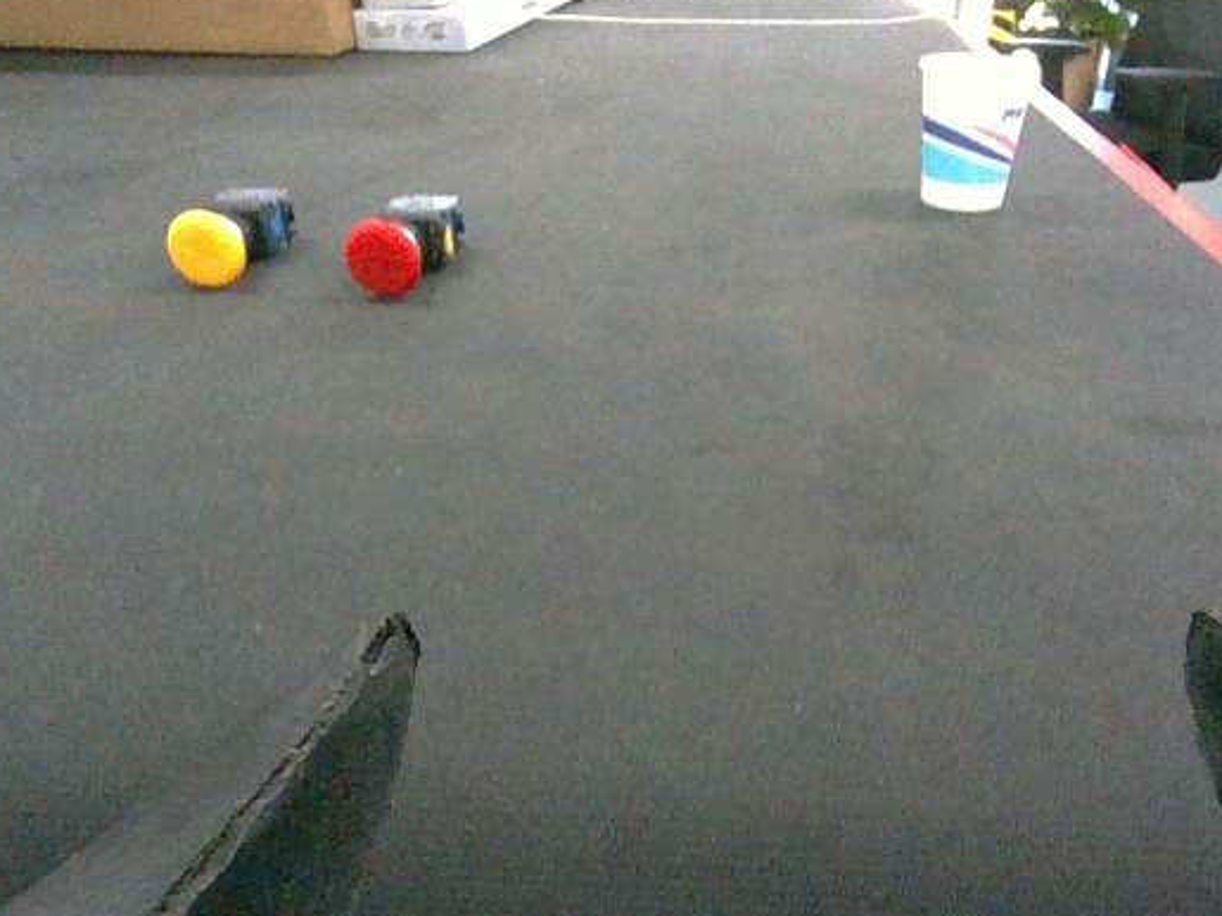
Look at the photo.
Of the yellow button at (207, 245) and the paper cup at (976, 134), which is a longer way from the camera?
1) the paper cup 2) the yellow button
1
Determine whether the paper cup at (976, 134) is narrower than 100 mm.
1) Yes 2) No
1
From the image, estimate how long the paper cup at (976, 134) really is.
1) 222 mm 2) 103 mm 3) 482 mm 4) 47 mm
2
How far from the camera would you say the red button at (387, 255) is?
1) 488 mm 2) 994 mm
1
